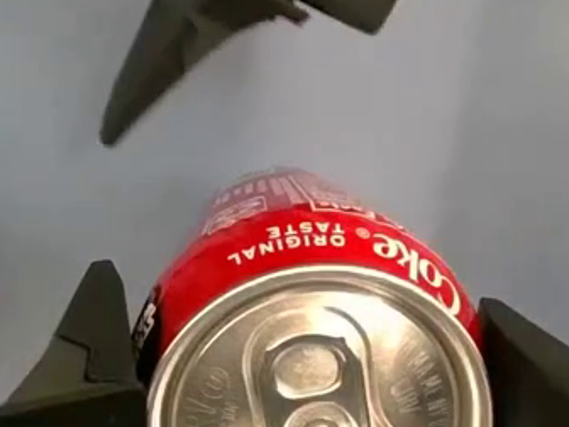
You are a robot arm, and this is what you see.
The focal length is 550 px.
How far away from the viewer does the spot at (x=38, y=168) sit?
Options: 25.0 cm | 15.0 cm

25.0 cm

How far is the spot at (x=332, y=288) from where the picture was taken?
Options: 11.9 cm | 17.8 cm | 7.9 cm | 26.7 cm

7.9 cm

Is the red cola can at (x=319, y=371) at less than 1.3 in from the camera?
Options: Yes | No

No

